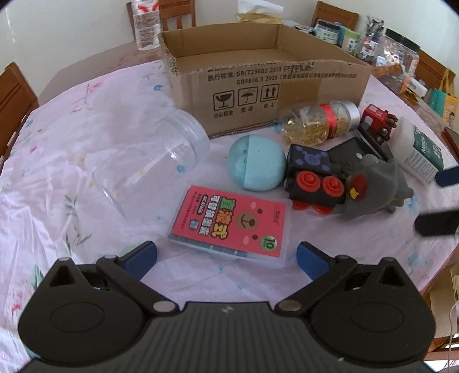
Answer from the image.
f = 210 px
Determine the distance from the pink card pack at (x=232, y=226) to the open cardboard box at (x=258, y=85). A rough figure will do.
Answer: 0.13 meters
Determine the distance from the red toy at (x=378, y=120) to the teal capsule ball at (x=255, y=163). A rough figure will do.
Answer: 0.19 meters
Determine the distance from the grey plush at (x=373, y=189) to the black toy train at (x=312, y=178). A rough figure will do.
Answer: 0.05 meters
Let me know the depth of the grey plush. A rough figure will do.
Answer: 0.13 meters
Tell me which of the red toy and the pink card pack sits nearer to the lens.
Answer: The pink card pack
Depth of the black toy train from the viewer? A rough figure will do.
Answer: 0.15 meters
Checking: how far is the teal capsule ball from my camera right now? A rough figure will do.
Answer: 0.17 meters
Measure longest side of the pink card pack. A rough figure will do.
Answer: 0.08 meters
